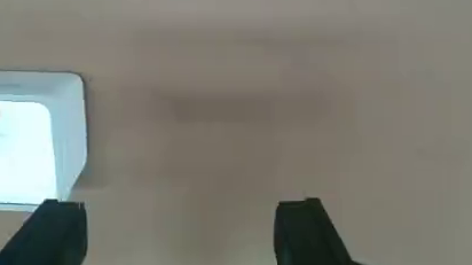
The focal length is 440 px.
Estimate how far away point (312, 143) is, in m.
0.625
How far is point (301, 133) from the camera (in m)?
0.621
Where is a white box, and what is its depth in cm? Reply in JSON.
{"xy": [8, 126], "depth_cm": 50.5}
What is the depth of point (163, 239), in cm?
67.3
